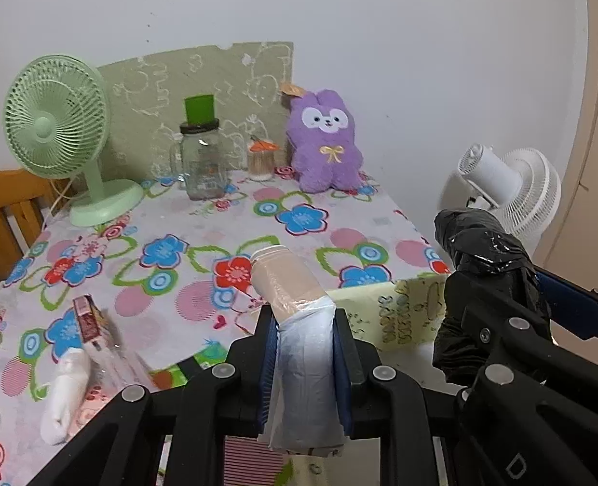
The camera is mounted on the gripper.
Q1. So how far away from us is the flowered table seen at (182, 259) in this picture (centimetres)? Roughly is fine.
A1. 38 centimetres

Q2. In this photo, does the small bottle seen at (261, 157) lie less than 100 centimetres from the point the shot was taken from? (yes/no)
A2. yes

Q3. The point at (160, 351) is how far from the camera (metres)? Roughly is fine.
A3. 0.26 metres

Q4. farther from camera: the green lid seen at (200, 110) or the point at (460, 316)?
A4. the green lid seen at (200, 110)

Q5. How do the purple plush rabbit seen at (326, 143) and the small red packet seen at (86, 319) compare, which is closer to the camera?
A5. the small red packet

